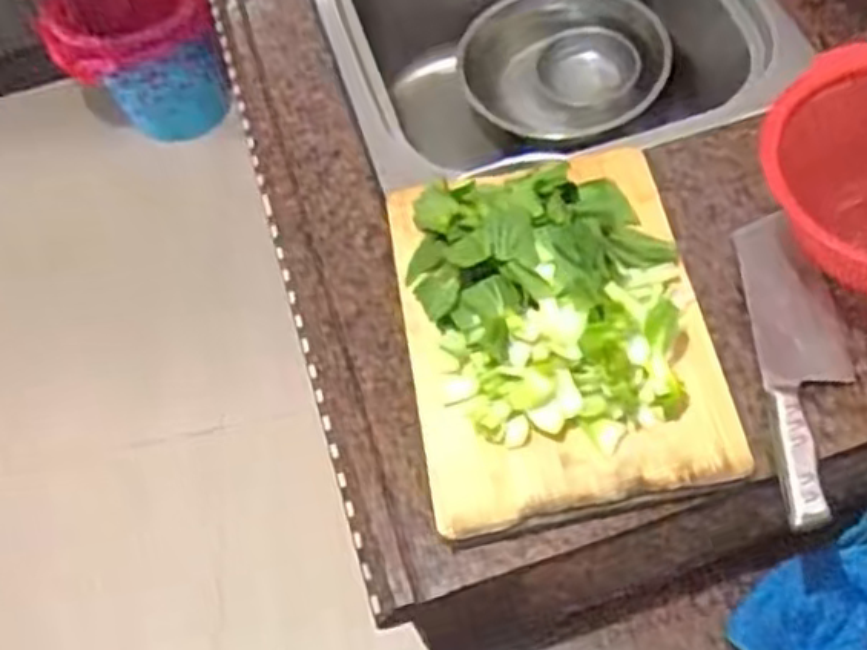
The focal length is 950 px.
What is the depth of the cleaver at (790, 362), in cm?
68.6
